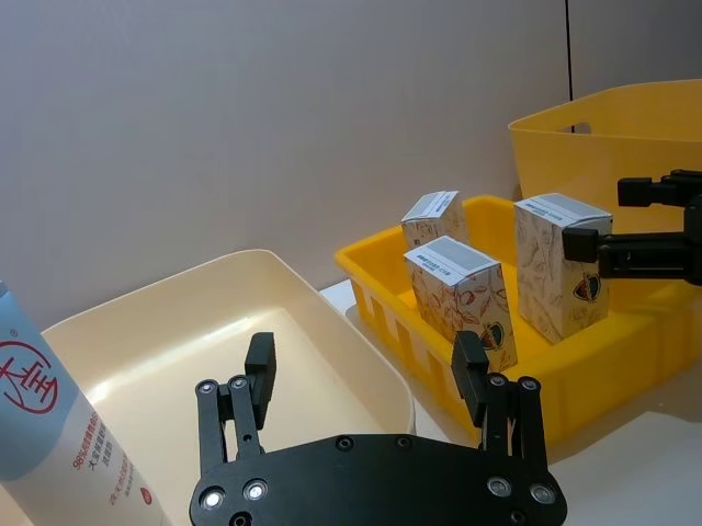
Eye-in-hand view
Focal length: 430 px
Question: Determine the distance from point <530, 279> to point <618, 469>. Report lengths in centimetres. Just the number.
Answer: 13.9

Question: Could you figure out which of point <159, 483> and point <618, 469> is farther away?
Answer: point <159, 483>

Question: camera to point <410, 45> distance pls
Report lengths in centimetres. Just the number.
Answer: 46.5

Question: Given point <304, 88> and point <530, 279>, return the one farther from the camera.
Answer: point <304, 88>

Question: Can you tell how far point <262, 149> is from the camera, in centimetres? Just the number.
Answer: 44.4

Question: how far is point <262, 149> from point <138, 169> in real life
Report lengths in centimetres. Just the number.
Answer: 12.0

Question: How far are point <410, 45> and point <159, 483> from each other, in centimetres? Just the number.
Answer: 47.2

